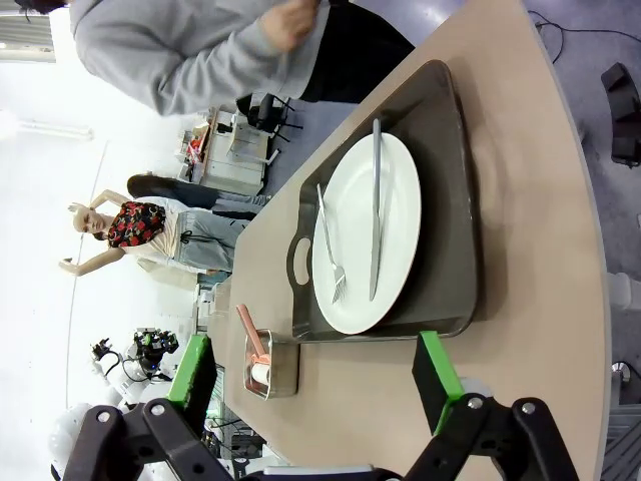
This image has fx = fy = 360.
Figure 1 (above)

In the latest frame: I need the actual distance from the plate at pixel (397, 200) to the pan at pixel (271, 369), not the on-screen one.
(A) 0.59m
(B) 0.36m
(B) 0.36m
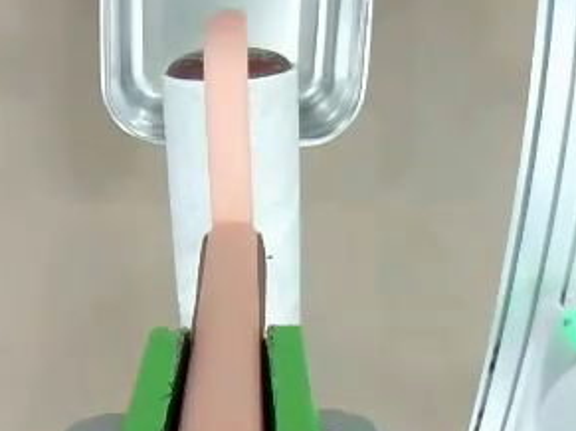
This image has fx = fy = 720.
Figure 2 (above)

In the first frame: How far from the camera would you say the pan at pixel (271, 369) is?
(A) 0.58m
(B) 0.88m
(A) 0.58m
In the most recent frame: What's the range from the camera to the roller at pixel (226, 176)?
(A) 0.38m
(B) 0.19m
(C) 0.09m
(B) 0.19m
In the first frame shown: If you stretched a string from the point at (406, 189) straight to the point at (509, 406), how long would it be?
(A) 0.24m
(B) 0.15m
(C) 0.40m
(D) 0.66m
(A) 0.24m
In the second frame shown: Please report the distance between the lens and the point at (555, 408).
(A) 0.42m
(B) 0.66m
(B) 0.66m
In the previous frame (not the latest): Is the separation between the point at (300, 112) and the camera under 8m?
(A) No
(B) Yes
(B) Yes
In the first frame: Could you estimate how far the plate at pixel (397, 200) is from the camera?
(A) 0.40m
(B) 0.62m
(A) 0.40m
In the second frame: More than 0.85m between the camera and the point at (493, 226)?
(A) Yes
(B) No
(B) No
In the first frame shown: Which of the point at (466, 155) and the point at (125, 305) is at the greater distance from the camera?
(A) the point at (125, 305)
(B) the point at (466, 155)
(A) the point at (125, 305)
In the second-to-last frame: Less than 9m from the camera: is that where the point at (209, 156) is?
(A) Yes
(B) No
(A) Yes
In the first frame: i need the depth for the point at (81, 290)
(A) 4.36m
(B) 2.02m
(A) 4.36m
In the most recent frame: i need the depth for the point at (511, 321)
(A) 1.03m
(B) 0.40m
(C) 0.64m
(C) 0.64m
